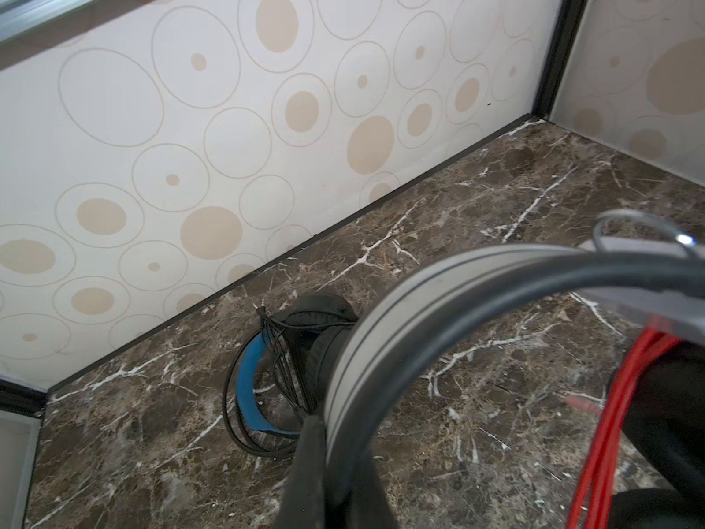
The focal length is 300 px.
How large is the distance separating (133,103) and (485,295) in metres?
0.461

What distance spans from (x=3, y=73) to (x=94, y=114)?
76mm

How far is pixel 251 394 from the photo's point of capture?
1.322ft

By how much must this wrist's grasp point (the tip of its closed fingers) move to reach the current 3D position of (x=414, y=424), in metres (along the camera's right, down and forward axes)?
(0.084, 0.136, 0.282)

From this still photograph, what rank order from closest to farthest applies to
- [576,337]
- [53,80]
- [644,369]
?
[644,369]
[53,80]
[576,337]

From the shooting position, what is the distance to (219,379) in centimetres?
45.5

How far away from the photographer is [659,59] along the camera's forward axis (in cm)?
52.9

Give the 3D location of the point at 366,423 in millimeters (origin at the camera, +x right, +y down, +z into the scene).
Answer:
(3, 32, 64)

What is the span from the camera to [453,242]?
52.7 cm

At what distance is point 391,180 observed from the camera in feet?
2.129

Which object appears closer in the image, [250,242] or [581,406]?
[581,406]

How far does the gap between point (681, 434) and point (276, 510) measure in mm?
381

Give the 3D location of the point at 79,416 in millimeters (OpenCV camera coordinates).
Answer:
(-456, 236, 461)

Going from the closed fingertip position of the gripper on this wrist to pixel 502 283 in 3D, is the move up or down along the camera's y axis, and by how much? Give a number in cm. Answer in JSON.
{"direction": "up", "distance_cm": 4.7}

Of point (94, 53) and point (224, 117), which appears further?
point (224, 117)

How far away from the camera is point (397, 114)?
0.558 meters

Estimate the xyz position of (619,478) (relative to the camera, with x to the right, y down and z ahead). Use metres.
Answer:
(0.268, 0.202, 0.319)

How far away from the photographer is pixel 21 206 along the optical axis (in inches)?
13.92

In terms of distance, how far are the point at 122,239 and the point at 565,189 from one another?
747mm

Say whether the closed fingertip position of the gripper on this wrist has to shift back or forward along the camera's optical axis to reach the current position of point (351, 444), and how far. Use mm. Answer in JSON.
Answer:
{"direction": "back", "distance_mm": 29}

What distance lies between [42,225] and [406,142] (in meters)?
0.608

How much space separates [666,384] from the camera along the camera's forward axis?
0.114 meters

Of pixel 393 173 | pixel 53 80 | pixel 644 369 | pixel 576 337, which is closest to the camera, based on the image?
pixel 644 369

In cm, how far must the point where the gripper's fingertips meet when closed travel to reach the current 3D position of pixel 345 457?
3.1

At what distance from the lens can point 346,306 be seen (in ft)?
1.300

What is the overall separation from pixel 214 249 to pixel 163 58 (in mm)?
285

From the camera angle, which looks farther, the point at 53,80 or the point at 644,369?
the point at 53,80
